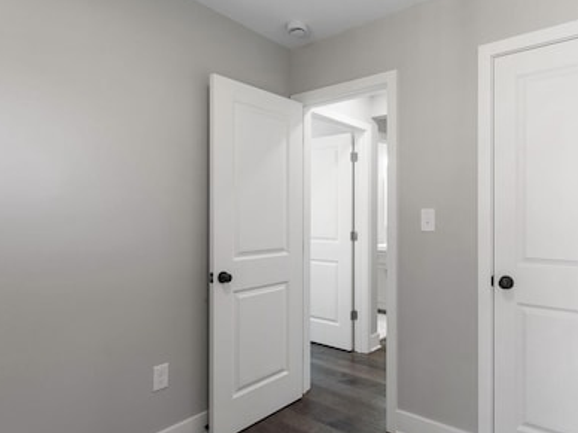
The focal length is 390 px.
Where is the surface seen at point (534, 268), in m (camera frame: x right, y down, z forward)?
(1.16, 0.25, 1.69)

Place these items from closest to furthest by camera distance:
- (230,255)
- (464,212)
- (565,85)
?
(565,85), (464,212), (230,255)

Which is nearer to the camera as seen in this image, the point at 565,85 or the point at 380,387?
the point at 565,85

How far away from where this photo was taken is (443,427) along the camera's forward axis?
2.00 meters

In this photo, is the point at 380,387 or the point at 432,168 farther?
the point at 380,387

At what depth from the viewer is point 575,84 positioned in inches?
61.8

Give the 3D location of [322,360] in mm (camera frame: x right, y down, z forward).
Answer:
(316, 1263, 3422)

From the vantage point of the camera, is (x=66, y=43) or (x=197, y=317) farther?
(x=197, y=317)

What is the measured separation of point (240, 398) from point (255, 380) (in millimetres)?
140

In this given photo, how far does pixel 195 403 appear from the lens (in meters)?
2.31

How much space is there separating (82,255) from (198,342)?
31.3 inches

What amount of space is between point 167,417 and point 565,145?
7.86 feet

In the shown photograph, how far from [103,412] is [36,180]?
42.5 inches

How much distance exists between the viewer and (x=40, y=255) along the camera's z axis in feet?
5.89

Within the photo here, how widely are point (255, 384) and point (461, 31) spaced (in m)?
2.33

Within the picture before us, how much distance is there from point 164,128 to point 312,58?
1.13 metres

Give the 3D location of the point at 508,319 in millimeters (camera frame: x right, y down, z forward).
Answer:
(1075, 503, 1770)

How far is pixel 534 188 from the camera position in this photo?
1.69 meters

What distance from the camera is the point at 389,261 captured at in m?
2.23

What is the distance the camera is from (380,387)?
9.13 ft

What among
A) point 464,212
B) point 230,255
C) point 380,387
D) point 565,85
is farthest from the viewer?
point 380,387

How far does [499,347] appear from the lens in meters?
1.80

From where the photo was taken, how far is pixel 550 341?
5.41ft
